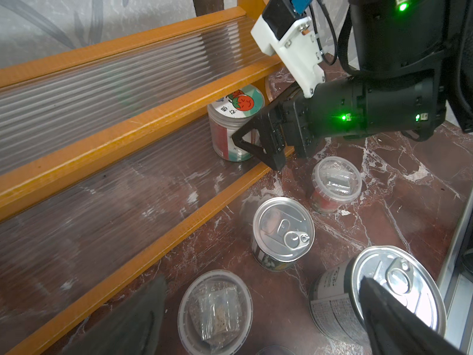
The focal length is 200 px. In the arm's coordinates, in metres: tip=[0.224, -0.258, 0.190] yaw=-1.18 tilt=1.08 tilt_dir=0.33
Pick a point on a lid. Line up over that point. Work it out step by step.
Lid: pixel (238, 103)
Spot straight below the gripper: (246, 307)
Offset right in the image ≈ -0.023 m
Offset up in the image ≈ 0.230 m
Image right, in the arm's axes = (cos(yaw), sin(yaw)) = (cos(-1.18), sin(-1.18)) = (0.381, -0.925)
Image up, in the arm's axes = (-sin(yaw), cos(yaw)) = (0.925, 0.381)
Move = offset right × image right + offset up × image up = -0.023 × (0.381, -0.925) + 0.230 × (0.925, 0.381) = (0.204, 0.109) m
Target = tip + move = (0.224, -0.258) + (0.204, 0.109) = (0.428, -0.149) m
Length of the move = √(0.204² + 0.109²) = 0.231 m
Lined up before moving (within 0.02 m)? 0.231 ≥ 0.02, so no
